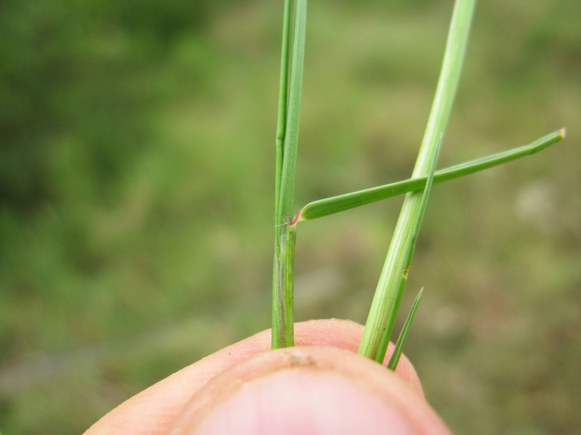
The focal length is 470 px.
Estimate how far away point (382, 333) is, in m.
0.033
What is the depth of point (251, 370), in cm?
3.3
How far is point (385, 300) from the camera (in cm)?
3.2
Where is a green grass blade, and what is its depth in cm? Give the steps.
Pixel: (419, 182)
Edges: (298, 219), (563, 136)
Apparent size = √((563 - 298)² + (219 - 136)²) = 278 px
Actual size ≈ 1.9 cm
Depth = focal length × actual size / apparent size = 470 × 1.9 / 278 = 3.2 cm
